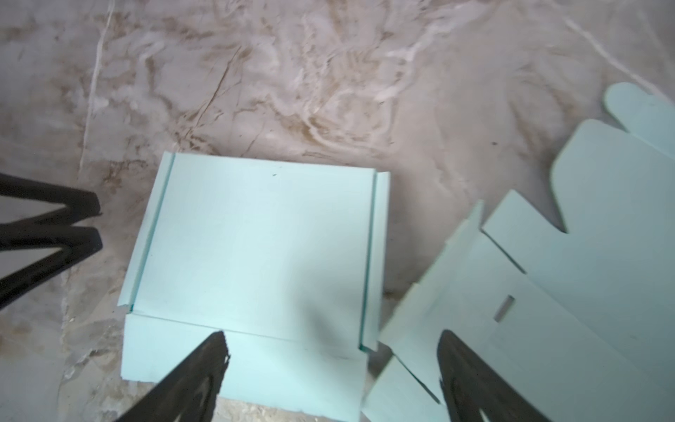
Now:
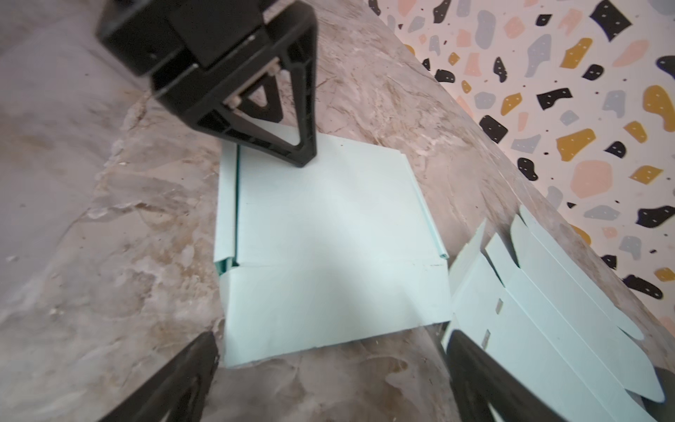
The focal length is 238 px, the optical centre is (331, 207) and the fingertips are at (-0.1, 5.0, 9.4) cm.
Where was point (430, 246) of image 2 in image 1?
[347, 333]
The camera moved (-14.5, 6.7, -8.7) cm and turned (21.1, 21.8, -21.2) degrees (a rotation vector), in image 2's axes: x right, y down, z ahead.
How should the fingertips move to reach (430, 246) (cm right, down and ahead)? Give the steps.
Match in image 1: (347, 333)
Lens distortion: small
Corrected for the turn = (347, 333) rotated by (-21.1, -21.8, 21.2) degrees = (149, 479)
Parallax in x = 149 - 430 = -281 px
Pixels from centre = 149 - 331 = -182 px
Depth = (focal length · move right - pixels from centre · move ahead) / parallax = (238 · (-14.5) - (-182) · (-8.7)) / (-281) = (-3451 - 1583.4) / (-281) = -5034.4 / (-281) = 17.9 cm
Right of the camera ≈ 7.4 cm
Down from the camera ≈ 2.7 cm
From the fingertips = (right, down, depth) - fingertips = (7.4, 2.7, 17.9) - (-0.1, 5.0, 9.4) = (7.5, -2.3, 8.5) cm
Would the fingertips close on that exact spot? no
